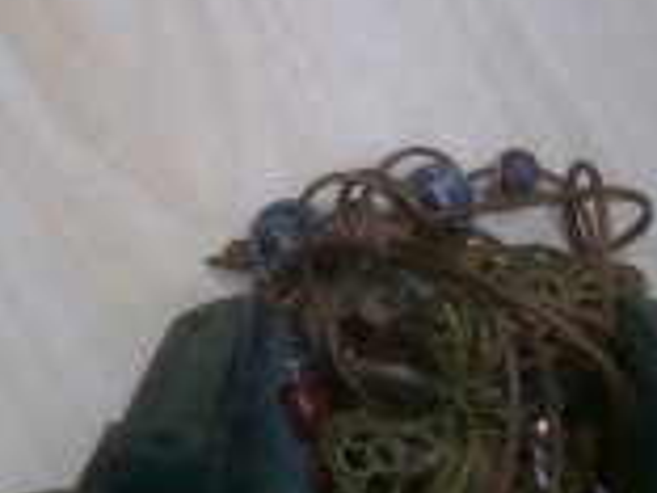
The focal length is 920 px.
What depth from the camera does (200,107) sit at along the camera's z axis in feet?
0.405

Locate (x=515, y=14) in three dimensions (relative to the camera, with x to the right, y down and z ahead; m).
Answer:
(0.025, -0.031, 0.126)

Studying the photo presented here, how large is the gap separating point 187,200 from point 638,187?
59mm

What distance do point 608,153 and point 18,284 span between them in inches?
3.08

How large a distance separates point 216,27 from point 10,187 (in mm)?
35

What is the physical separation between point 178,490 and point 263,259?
0.043m

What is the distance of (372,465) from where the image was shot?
0.283ft

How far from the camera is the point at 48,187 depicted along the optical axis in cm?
12.1

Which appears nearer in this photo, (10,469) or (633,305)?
(633,305)

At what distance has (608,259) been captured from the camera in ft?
0.368

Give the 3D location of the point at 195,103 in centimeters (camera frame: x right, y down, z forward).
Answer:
(-1.8, -1.9, 12.4)

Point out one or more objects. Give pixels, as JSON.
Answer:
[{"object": "tangled beaded necklace", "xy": [448, 431]}]

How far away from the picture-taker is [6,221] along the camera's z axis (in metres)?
0.120

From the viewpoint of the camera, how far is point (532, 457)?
8.4 centimetres

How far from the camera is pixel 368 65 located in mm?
124

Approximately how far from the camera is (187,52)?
12.6 centimetres

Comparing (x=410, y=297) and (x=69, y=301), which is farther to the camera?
(x=69, y=301)
